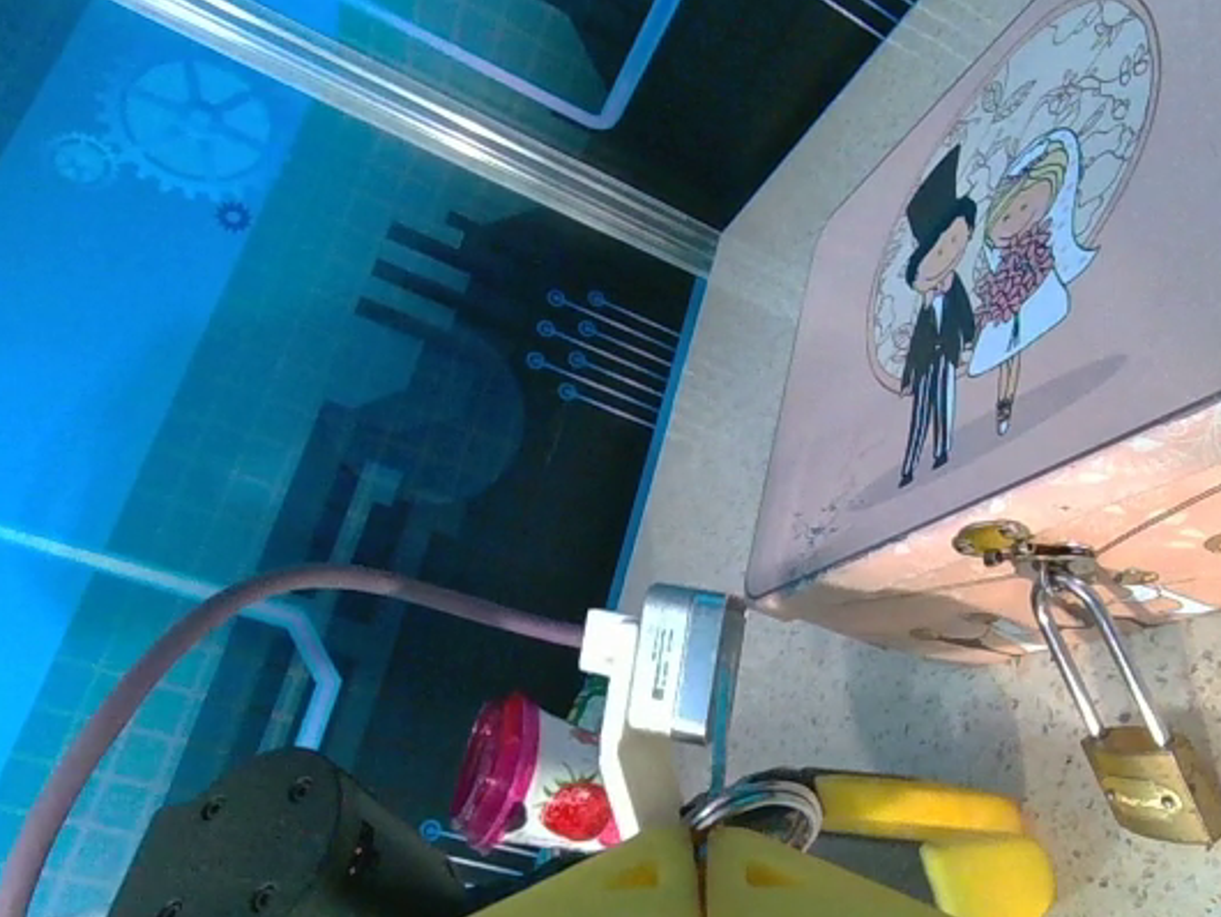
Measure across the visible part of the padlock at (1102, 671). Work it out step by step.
Actual size ≈ 7.5 cm
Opposite edges: (1049, 565), (1187, 841)
Size in the image = √((1187 − 1049)² + (841 − 565)²) = 309 px
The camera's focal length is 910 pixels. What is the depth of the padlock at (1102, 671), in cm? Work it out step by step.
Distance from the camera = focal length × actual size / size in the image = 910 × 7.5 / 309 = 22.1 cm
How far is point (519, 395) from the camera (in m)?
0.878
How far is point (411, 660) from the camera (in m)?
0.788
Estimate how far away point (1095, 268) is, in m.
0.204
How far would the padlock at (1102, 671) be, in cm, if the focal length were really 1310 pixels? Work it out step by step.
Distance from the camera = focal length × actual size / size in the image = 1310 × 7.5 / 309 = 31.8 cm
